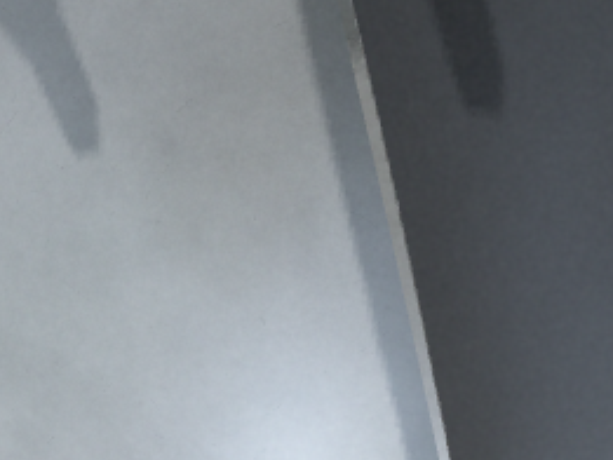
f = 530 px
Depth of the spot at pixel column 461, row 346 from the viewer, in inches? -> 6 in
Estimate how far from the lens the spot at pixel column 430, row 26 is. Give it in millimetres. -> 140 mm
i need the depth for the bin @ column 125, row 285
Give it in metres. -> 0.17 m
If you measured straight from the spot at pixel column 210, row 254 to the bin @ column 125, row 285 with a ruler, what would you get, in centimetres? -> 3 cm
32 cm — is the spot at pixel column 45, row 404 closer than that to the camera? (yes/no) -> yes
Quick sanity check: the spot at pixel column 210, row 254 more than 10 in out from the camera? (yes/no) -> no
